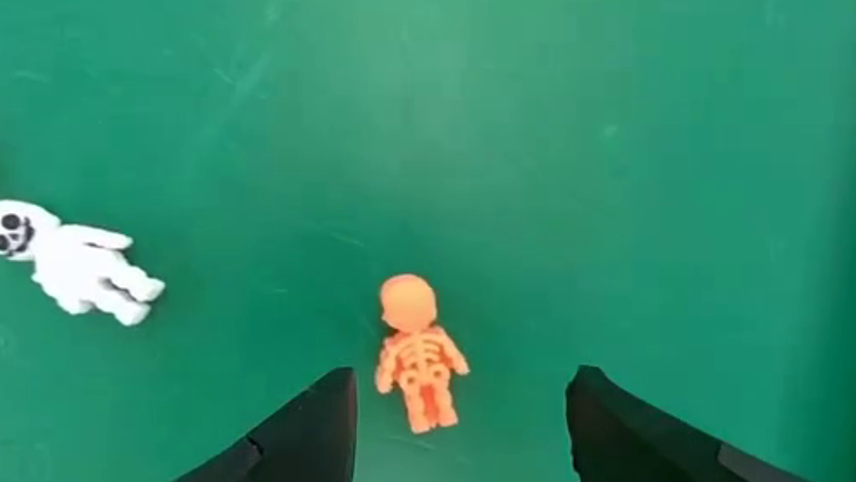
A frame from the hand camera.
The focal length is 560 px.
Query: If you stood in front of the camera facing into its lens, which hand would be on the side of the white skeleton figurine at (68, 260): left or right? Return JSON.
Result: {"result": "right"}
Query: Suppose something hits the tiny orange skeleton figurine at (415, 352) on the side next to the white skeleton figurine at (68, 260). Does the tiny orange skeleton figurine at (415, 352) move left or right in the image? Return JSON.
Result: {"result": "right"}
